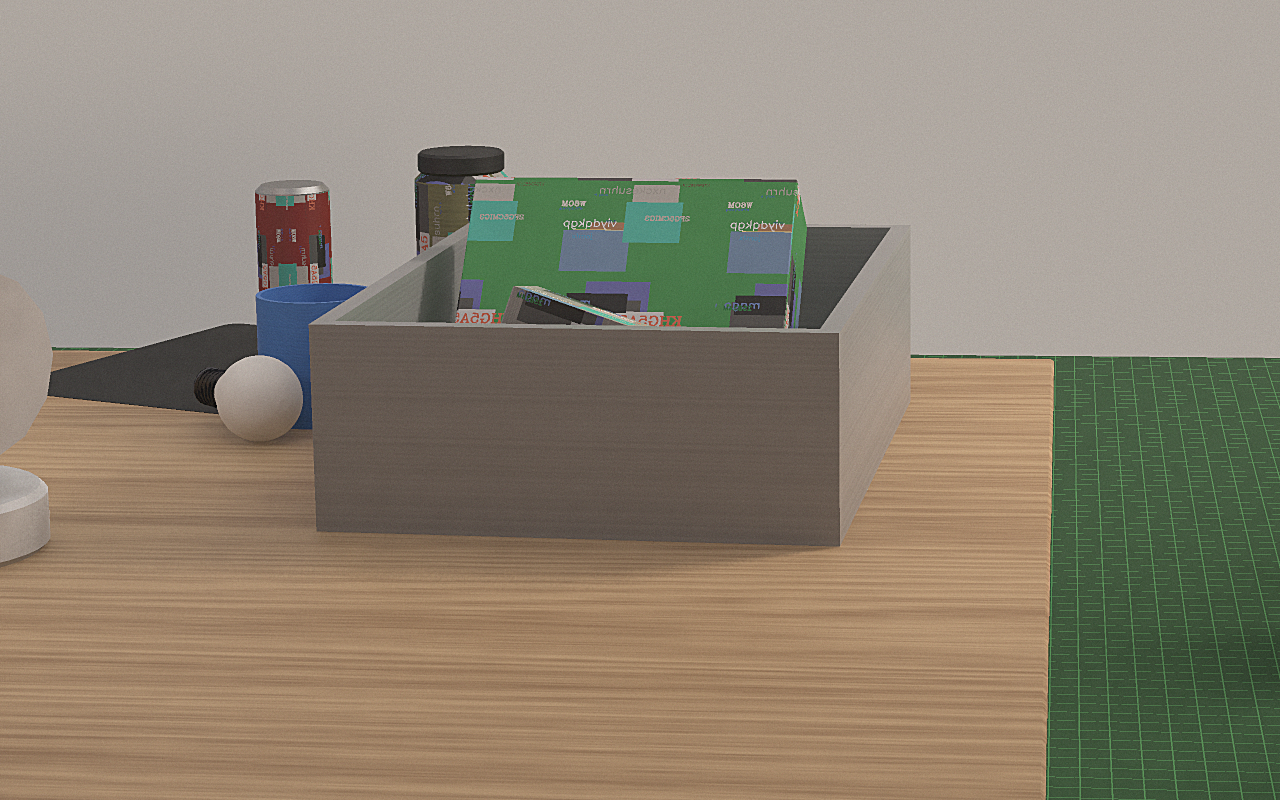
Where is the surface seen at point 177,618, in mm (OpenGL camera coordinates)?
(-238, -112, -1626)

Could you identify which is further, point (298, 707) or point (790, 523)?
point (790, 523)

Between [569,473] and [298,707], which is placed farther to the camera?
[569,473]

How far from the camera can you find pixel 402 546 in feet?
5.795

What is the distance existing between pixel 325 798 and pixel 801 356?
0.488m

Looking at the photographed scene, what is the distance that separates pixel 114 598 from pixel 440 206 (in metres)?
0.657

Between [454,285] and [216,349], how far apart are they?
14.06 inches

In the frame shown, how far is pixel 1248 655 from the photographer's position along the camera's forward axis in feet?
14.538

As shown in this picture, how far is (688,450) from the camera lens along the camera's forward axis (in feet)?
5.751

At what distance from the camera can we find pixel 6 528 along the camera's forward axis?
5.676 feet

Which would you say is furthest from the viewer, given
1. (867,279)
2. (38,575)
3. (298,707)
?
(867,279)

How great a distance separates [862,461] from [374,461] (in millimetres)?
288

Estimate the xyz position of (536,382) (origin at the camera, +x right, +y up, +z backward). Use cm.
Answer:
(-5.8, 1.0, -176.1)

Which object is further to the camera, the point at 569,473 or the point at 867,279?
the point at 867,279

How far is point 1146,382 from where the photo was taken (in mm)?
6335

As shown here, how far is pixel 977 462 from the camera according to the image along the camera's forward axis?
195.0 cm

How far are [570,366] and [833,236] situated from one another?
401 mm

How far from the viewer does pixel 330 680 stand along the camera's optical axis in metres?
1.512

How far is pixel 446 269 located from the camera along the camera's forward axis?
204.3 centimetres

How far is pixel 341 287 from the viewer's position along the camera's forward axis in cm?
213.1

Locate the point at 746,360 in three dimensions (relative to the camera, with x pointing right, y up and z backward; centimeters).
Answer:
(5.9, 2.2, -173.7)

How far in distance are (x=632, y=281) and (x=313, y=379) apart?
255 mm

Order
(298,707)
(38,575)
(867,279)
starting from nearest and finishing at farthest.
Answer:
(298,707), (38,575), (867,279)
